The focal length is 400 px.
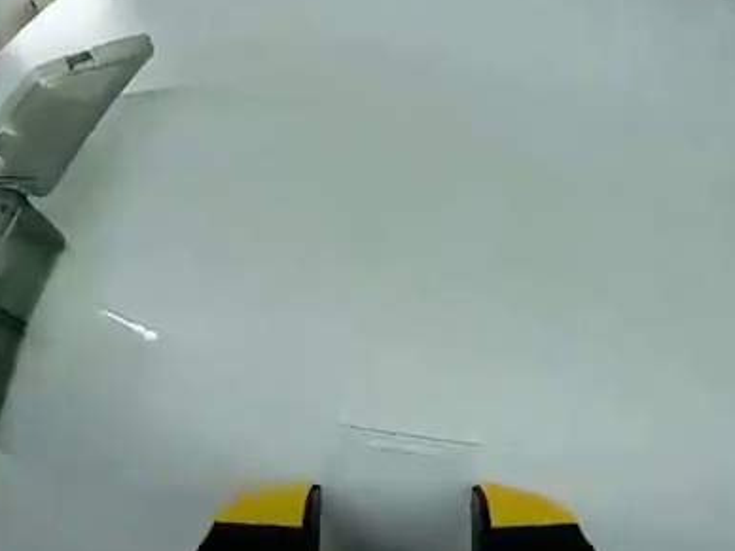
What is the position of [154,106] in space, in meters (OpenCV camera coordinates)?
(-0.141, -0.115, 0.221)

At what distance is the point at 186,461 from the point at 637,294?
0.625 feet

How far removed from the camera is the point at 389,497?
0.378 feet

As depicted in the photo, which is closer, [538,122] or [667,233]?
[667,233]

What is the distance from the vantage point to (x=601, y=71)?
211mm

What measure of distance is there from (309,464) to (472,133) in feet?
0.535

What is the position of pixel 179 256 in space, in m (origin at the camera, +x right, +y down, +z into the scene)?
(-0.084, -0.010, 0.164)

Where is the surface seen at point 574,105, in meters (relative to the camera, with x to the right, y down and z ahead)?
(0.117, -0.101, 0.192)

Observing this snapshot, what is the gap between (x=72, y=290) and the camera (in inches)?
6.39

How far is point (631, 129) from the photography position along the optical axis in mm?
184

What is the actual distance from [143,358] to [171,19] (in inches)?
13.28

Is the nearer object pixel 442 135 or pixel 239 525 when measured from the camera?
pixel 239 525

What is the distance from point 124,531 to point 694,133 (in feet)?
1.230

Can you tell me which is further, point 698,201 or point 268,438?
point 698,201

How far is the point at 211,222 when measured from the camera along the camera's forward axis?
170mm

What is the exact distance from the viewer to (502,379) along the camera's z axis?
130 millimetres

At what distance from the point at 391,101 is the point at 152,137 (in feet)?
0.465

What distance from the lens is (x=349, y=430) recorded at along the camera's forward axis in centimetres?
12.6

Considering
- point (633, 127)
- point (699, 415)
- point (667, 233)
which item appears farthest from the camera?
point (633, 127)

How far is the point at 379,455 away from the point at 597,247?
0.402 feet

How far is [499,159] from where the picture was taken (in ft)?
0.571

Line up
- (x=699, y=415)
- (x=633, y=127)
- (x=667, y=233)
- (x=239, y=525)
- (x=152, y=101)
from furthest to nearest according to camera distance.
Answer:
(x=152, y=101), (x=633, y=127), (x=667, y=233), (x=699, y=415), (x=239, y=525)

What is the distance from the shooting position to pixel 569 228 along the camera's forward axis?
0.155 metres
